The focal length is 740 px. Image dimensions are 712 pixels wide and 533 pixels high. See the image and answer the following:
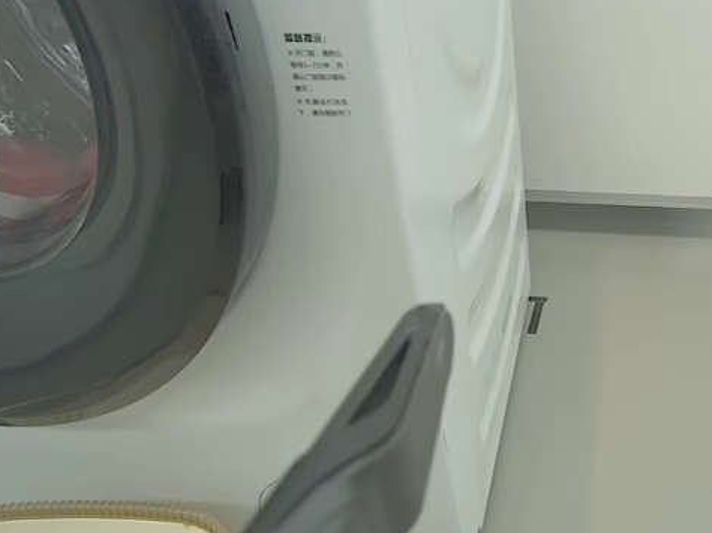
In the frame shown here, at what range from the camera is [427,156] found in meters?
0.46

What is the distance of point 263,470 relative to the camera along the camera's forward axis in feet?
1.88

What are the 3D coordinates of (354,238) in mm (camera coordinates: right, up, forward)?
(1, 16, 438)

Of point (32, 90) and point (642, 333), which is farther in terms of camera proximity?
point (642, 333)

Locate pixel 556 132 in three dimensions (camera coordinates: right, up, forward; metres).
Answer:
(0.260, 0.178, 0.936)

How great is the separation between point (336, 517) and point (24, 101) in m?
0.53

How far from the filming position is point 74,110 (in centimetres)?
53.2

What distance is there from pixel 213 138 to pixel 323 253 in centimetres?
9.6

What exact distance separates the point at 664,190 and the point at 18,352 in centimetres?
75.8

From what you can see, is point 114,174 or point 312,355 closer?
point 114,174

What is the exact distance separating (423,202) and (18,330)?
0.854 feet

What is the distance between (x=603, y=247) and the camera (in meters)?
0.99

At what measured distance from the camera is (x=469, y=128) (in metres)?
0.56

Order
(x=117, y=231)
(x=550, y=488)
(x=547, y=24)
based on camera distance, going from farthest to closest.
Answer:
1. (x=547, y=24)
2. (x=550, y=488)
3. (x=117, y=231)

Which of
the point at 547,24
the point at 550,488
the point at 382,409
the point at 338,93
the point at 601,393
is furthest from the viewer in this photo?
the point at 547,24

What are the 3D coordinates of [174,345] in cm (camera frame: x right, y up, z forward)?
(-9.8, -4.5, 45.8)

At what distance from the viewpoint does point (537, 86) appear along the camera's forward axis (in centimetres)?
91.2

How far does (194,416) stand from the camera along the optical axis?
0.56 m

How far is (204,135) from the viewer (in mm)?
387

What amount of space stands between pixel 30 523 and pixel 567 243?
0.71 metres

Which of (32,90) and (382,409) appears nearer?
(382,409)

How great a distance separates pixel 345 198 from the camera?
42.4cm

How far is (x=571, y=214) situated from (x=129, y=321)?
2.538ft
